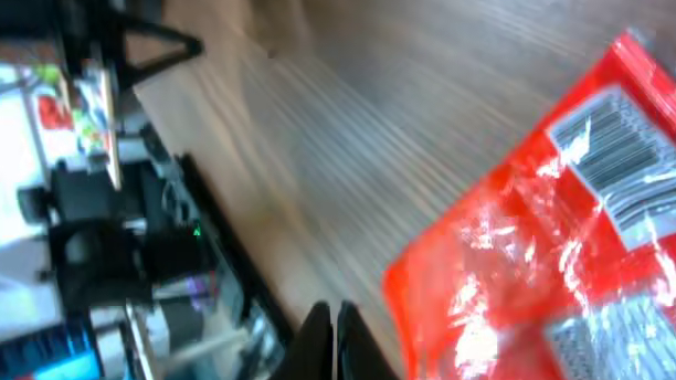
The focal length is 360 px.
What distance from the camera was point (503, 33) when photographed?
13.7 centimetres

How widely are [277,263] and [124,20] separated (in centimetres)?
23.3

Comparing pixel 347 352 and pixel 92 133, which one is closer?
pixel 347 352

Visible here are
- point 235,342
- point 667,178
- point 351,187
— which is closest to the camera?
point 667,178

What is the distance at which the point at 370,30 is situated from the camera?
0.188 metres

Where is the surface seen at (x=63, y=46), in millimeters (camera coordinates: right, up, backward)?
(-156, 81, -199)

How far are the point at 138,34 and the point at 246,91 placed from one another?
0.092 meters

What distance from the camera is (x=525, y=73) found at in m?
0.134

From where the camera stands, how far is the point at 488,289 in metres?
0.133

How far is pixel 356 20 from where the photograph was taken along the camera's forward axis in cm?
19.5

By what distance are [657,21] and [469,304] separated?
10.8 cm

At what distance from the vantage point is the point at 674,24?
0.331 ft

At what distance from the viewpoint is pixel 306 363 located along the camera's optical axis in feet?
0.203

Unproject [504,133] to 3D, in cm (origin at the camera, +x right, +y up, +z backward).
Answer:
(6.7, 2.3, -14.4)

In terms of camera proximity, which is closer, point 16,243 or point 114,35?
point 114,35

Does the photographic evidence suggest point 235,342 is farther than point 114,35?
Yes

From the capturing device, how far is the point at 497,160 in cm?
14.9

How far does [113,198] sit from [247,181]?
79.95 inches

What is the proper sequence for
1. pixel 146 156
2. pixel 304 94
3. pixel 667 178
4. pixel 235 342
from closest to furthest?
pixel 667 178 < pixel 304 94 < pixel 235 342 < pixel 146 156

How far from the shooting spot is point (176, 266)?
0.363 metres

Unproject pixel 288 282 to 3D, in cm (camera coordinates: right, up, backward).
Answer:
(-4.4, -8.3, -32.2)

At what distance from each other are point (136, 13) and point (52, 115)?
192.0 cm

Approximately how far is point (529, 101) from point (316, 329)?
11.5cm
